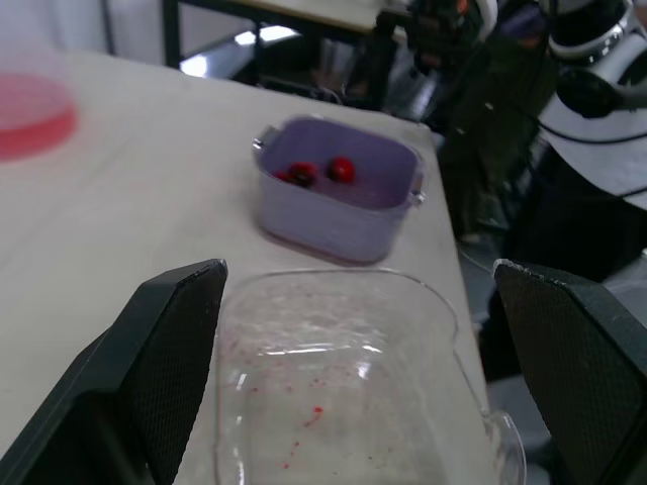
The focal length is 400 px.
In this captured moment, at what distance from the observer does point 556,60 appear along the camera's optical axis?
15.39 inches

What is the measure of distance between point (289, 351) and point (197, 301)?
0.742ft

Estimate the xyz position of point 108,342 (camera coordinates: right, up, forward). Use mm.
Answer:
(-34, -16, 62)

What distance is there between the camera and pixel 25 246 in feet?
1.073

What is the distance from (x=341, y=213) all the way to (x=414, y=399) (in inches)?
6.17

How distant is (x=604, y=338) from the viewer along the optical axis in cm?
6.3

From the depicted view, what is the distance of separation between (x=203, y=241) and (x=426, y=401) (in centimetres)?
23.3

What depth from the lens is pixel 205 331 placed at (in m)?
0.083

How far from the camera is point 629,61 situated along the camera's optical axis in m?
0.352

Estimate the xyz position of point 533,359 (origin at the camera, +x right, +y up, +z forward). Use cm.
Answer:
(4.3, -2.5, 8.3)

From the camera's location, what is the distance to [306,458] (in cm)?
24.3

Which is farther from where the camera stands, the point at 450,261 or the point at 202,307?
the point at 450,261

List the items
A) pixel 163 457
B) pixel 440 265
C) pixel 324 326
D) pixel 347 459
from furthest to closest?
pixel 440 265
pixel 324 326
pixel 347 459
pixel 163 457

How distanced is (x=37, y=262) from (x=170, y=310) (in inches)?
12.70

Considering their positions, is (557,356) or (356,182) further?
(356,182)

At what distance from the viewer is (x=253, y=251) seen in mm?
370

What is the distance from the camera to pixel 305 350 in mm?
299

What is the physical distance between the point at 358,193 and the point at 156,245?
0.218m

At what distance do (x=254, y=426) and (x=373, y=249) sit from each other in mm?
185

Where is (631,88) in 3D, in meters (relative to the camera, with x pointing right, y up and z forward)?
(0.273, 0.138, 0.355)

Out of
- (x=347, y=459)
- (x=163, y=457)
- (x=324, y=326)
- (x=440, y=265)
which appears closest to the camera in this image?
(x=163, y=457)

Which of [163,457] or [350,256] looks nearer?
[163,457]

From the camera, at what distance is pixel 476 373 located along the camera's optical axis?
1.041ft
